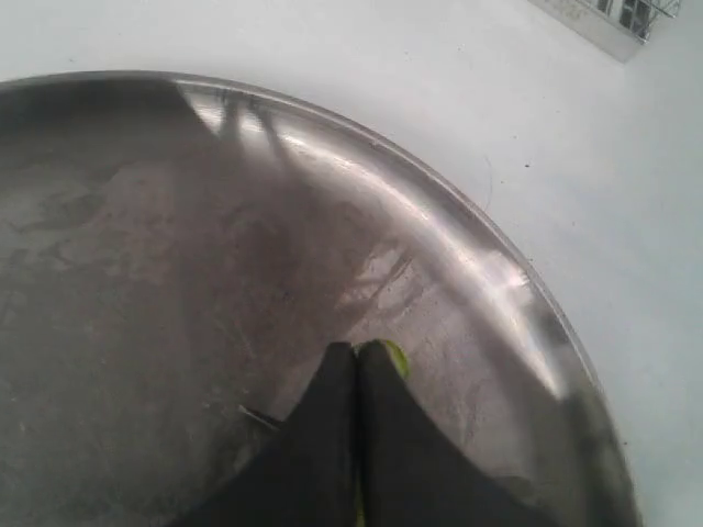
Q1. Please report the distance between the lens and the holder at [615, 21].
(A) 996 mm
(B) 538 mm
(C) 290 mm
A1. (C) 290 mm

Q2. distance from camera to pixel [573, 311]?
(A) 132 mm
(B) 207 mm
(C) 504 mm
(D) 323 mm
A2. (B) 207 mm

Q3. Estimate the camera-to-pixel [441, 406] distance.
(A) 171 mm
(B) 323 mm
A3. (A) 171 mm

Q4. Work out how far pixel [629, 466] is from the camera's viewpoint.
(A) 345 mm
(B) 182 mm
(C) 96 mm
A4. (B) 182 mm

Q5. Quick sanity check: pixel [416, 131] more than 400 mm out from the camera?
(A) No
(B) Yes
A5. (A) No

